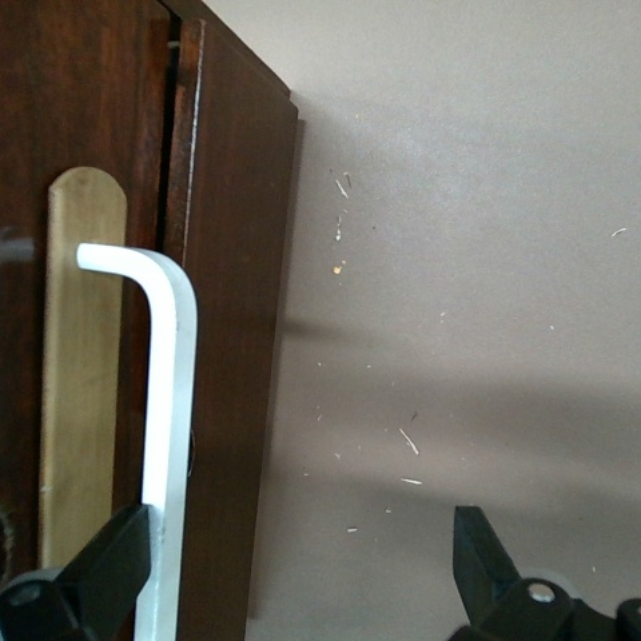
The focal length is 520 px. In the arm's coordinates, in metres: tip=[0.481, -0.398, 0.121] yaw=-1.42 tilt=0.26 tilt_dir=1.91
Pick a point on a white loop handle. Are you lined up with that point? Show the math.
White loop handle: at (170, 401)
Going straight down, the gripper lands at: (374, 405)
Gap right in the image ≈ -0.027 m
Gap up in the image ≈ 0.046 m
Image right, in the arm's axes = (cos(yaw), sin(yaw)) = (cos(-1.42), sin(-1.42)) = (0.150, -0.989)
Image up, in the arm's axes = (-sin(yaw), cos(yaw)) = (0.989, 0.150)
Move = gap right × image right + gap up × image up = -0.027 × (0.150, -0.989) + 0.046 × (0.989, 0.150) = (0.041, 0.034) m
Target = tip + move = (0.481, -0.398) + (0.041, 0.034) = (0.522, -0.364) m
Distance to move = √(0.041² + 0.034²) = 0.053 m
Lined up (within 0.02 m)? 0.053 ≥ 0.02, so no
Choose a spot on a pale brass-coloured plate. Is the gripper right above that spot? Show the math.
Pale brass-coloured plate: at (84, 373)
Going straight down, the gripper lands at: (374, 405)
Gap right in the image ≈ -0.057 m
Gap up in the image ≈ 0.052 m
Image right, in the arm's axes = (cos(yaw), sin(yaw)) = (cos(-1.42), sin(-1.42)) = (0.150, -0.989)
Image up, in the arm's axes = (-sin(yaw), cos(yaw)) = (0.989, 0.150)
Move = gap right × image right + gap up × image up = -0.057 × (0.150, -0.989) + 0.052 × (0.989, 0.150) = (0.043, 0.064) m
Target = tip + move = (0.481, -0.398) + (0.043, 0.064) = (0.524, -0.334) m
Distance to move = √(0.043² + 0.064²) = 0.077 m
Lined up (within 0.02 m)? 0.077 ≥ 0.02, so no
